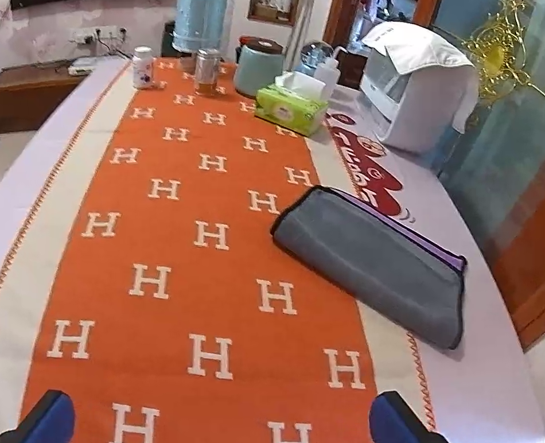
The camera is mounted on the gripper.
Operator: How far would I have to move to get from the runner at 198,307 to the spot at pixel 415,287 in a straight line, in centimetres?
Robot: 29.9
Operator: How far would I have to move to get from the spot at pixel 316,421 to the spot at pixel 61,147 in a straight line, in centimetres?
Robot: 59.8
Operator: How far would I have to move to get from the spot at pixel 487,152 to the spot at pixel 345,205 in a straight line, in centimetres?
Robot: 45.4
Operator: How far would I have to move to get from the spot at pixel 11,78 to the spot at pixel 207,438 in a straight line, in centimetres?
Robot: 245.3
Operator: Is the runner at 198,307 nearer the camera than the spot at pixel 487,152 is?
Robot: yes
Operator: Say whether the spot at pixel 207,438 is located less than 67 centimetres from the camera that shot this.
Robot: yes
